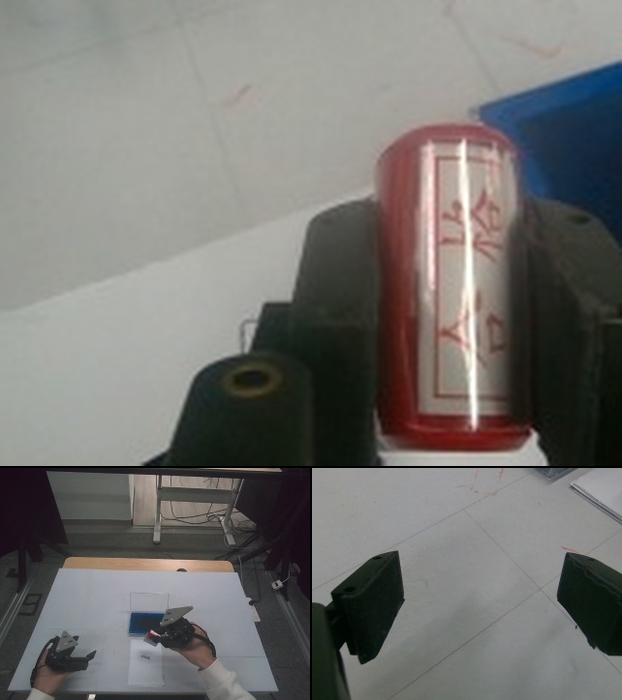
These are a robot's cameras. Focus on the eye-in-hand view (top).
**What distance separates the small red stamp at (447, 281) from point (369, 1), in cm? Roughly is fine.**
The distance is about 20 centimeters.

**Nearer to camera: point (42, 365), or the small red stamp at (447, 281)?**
Going with the small red stamp at (447, 281).

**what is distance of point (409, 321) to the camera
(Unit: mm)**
It's roughly 88 millimeters from the lens.

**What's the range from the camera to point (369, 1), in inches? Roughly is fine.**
Approximately 10 inches.

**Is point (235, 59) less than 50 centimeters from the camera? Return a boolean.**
true

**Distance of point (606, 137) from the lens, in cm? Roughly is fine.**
Somewhere near 21 centimeters.

